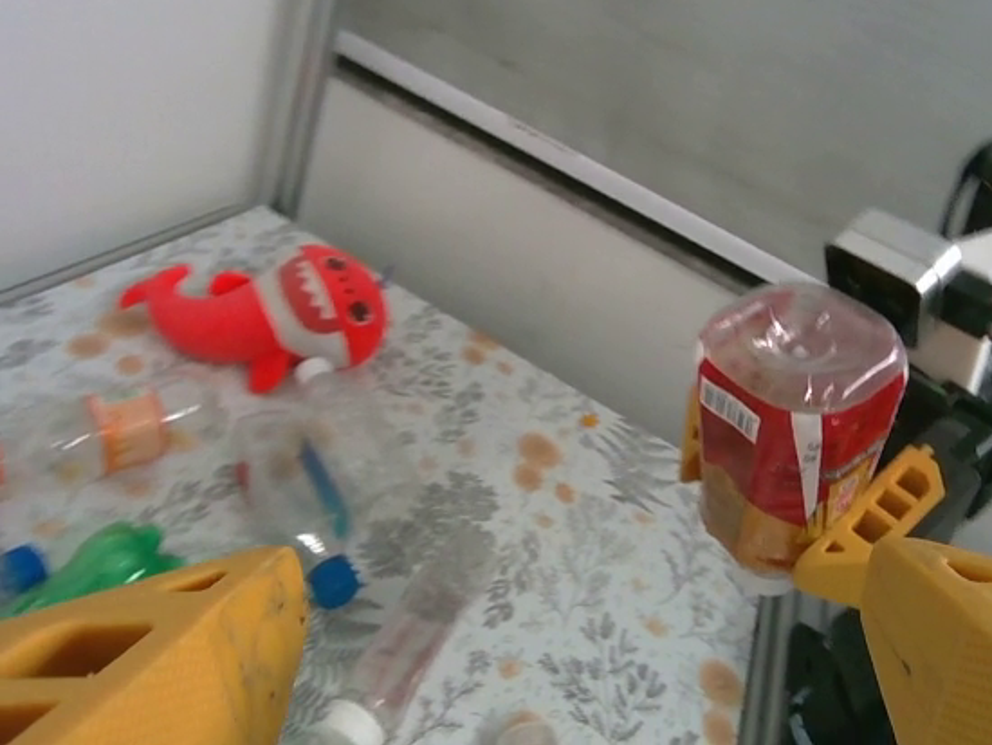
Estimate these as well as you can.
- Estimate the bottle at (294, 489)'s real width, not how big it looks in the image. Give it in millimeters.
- about 65 mm
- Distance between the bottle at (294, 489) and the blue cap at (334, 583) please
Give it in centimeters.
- about 7.9 cm
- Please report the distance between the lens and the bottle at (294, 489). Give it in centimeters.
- about 51.7 cm
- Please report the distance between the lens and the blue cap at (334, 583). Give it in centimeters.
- about 47.8 cm
